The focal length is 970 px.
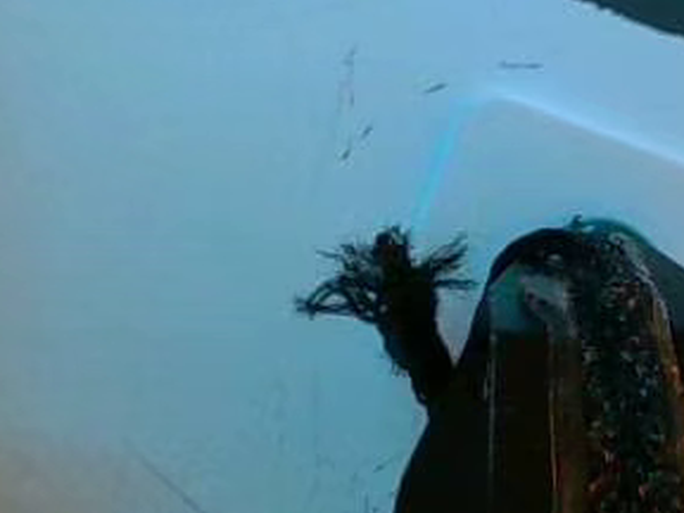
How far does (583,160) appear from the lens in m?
0.133

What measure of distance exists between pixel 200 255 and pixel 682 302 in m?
0.079

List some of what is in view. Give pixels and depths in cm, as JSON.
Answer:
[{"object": "frayed black tassel", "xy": [376, 283], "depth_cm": 13.6}]

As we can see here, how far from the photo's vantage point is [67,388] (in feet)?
0.489

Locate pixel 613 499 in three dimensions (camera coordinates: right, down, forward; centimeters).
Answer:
(1.9, 1.7, 6.8)

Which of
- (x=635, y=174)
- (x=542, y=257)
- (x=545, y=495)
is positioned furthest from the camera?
(x=635, y=174)

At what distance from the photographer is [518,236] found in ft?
0.435

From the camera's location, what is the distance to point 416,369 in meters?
0.134

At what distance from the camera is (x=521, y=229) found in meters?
0.133

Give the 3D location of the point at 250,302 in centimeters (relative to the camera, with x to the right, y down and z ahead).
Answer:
(-1.2, 0.6, 14.1)

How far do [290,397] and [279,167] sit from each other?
0.033m

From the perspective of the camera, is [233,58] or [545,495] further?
[233,58]

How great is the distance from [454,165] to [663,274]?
0.173 feet

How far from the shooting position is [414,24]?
0.140 meters

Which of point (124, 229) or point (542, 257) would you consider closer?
point (542, 257)

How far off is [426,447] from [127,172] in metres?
0.084

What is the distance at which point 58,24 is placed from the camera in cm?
15.0

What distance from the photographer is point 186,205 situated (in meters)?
0.145
